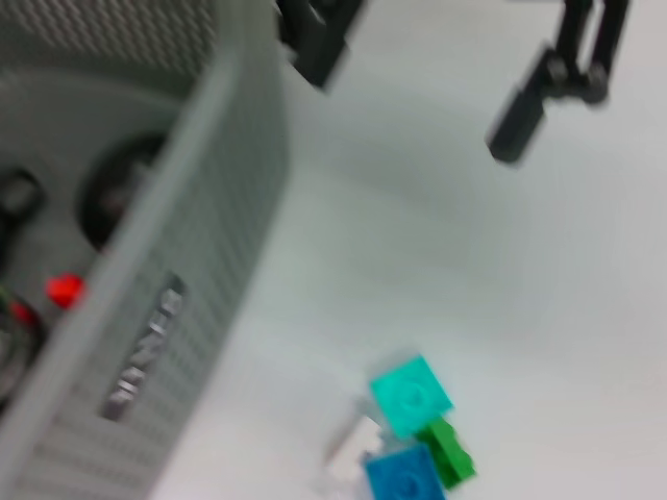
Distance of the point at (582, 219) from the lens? Roughly 14.4 inches from the viewpoint.
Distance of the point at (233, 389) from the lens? Roughly 13.1 inches from the viewpoint.
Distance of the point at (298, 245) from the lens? Roughly 14.5 inches from the viewpoint.
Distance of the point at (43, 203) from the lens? Roughly 15.2 inches from the viewpoint.
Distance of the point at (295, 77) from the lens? Roughly 16.6 inches from the viewpoint.
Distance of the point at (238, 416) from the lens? Roughly 12.9 inches from the viewpoint.
